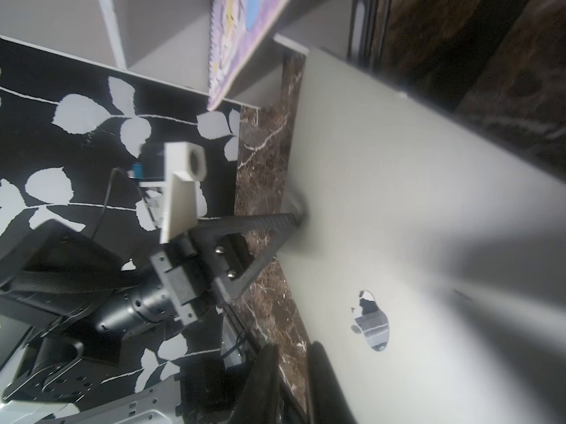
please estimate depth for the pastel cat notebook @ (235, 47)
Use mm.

Roughly 266 mm.

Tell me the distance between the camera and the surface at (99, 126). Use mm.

Roughly 563 mm.

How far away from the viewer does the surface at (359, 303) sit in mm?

Roughly 145 mm.

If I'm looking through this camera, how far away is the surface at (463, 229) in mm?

Roughly 84 mm.

